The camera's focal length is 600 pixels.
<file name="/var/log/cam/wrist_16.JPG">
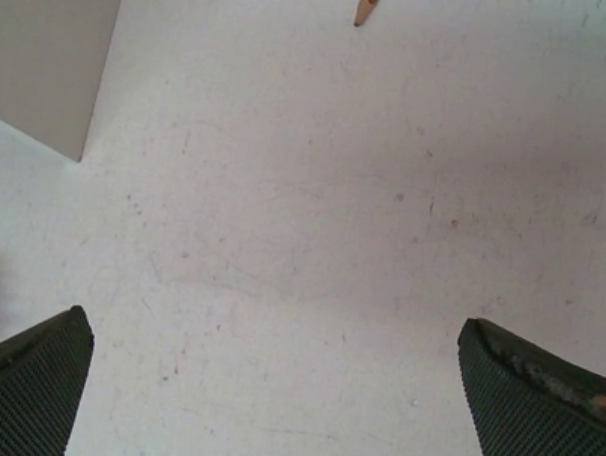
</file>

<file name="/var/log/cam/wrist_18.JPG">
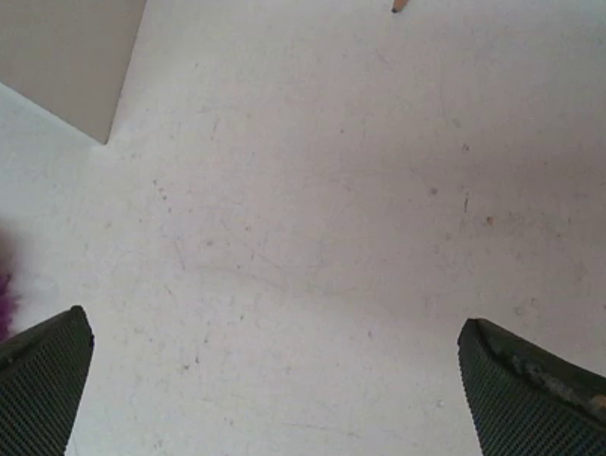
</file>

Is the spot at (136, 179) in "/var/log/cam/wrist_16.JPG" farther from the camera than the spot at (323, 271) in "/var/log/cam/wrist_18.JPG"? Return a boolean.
true
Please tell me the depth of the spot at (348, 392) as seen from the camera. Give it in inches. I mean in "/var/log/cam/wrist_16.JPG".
9.5
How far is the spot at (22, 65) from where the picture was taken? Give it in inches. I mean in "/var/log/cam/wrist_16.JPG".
10.9
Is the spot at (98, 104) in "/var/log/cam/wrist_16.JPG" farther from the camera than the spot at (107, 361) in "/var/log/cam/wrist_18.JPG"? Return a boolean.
true
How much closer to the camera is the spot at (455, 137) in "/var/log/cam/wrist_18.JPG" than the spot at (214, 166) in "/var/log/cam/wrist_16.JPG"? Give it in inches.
1.5
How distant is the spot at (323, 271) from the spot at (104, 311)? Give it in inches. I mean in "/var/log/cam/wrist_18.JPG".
4.5
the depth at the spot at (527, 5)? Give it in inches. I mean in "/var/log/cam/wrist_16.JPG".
10.3
